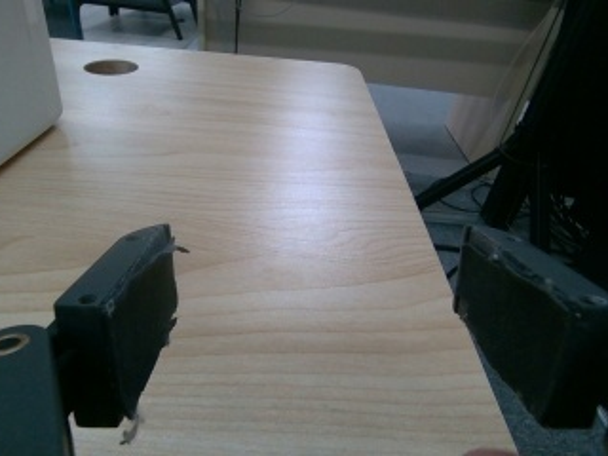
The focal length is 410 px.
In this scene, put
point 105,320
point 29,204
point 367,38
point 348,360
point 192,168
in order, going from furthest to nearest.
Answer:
1. point 367,38
2. point 192,168
3. point 29,204
4. point 348,360
5. point 105,320

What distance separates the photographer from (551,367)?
7.0 cm

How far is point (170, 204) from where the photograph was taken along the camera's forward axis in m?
0.218

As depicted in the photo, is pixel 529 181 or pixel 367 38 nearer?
pixel 529 181

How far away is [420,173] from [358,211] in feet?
4.890

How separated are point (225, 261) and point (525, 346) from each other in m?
0.134

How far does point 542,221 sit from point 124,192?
51.99 inches

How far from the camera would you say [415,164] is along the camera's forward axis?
5.586 ft

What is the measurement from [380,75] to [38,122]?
144.4 centimetres

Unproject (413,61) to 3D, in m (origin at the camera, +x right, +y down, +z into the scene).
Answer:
(0.396, -0.607, 1.524)

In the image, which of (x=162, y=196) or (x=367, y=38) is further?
(x=367, y=38)

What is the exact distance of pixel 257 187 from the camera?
9.47 inches

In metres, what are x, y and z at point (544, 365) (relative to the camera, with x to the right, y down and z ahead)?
(0.041, 0.024, 0.072)

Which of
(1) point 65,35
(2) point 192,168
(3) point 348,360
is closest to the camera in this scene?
(3) point 348,360

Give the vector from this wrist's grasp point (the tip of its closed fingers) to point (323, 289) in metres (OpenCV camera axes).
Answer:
(0.006, 0.020, 0.067)

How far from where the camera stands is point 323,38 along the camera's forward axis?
4.632 ft

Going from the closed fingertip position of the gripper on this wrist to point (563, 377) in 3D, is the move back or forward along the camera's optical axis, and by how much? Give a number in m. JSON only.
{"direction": "back", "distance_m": 0.043}

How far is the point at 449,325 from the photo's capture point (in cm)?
17.2

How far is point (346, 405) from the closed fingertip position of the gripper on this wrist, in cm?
6.0

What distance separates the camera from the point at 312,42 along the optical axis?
1410mm

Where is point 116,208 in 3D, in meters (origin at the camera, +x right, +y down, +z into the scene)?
(-0.097, -0.010, 0.209)

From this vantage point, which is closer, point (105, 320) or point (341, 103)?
point (105, 320)

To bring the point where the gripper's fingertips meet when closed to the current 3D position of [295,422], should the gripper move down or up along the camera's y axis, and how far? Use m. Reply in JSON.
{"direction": "down", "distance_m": 0.056}

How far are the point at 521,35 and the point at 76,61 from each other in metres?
1.634

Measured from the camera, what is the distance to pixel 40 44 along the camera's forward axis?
23.9cm

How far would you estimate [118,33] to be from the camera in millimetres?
2623

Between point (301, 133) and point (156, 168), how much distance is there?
0.112 m
